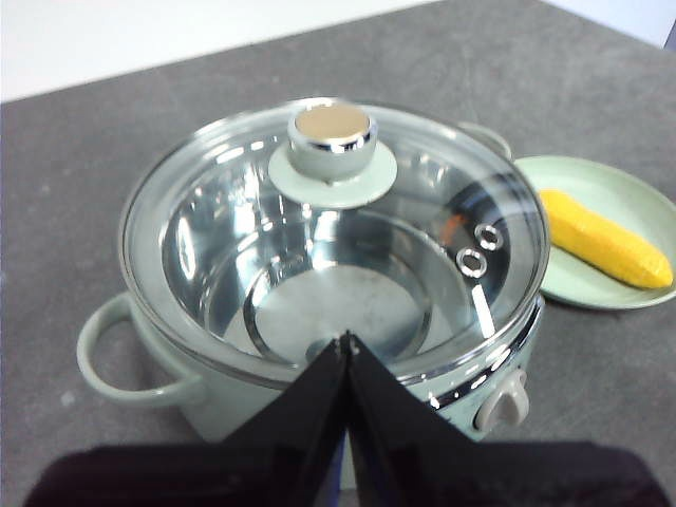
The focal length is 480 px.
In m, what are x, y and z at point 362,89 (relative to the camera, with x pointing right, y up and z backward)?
(0.024, 0.233, -0.678)

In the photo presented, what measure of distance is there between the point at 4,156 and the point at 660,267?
679 millimetres

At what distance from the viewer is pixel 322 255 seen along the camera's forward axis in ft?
1.21

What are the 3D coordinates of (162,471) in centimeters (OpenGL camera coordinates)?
(-2.0, -2.4, -5.3)

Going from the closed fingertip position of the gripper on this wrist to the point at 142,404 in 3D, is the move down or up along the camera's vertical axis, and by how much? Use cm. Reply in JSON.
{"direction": "down", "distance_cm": 4.2}

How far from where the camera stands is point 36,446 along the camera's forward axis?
0.32m

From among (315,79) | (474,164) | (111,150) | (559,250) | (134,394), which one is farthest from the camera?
(315,79)

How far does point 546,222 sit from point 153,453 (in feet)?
0.85

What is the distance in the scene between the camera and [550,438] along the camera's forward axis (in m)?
0.33

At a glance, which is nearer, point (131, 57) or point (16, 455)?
point (16, 455)

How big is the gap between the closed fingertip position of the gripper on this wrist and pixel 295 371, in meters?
0.08

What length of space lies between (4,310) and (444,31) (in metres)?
0.76

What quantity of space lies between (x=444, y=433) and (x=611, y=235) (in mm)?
395

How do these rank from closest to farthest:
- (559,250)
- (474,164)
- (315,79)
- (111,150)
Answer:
(474,164), (559,250), (111,150), (315,79)

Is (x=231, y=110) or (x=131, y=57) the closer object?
(x=231, y=110)

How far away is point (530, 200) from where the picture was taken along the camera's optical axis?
0.940 feet

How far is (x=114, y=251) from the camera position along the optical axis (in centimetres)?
45.0

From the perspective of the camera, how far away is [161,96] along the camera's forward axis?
2.140 ft

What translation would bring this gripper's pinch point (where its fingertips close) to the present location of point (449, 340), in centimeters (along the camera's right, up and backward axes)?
(4.8, -1.3, -8.8)

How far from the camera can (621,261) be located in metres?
0.40

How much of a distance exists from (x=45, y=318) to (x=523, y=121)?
0.57 m

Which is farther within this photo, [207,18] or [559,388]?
[207,18]

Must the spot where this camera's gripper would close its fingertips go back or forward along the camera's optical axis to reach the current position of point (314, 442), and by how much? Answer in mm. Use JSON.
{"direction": "back", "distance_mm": 52}

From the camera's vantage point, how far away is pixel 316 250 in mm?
366

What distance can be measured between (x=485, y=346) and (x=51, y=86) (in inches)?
27.56

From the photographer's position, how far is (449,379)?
214 millimetres

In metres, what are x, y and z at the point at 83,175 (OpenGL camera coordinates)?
(-0.287, 0.086, -0.529)
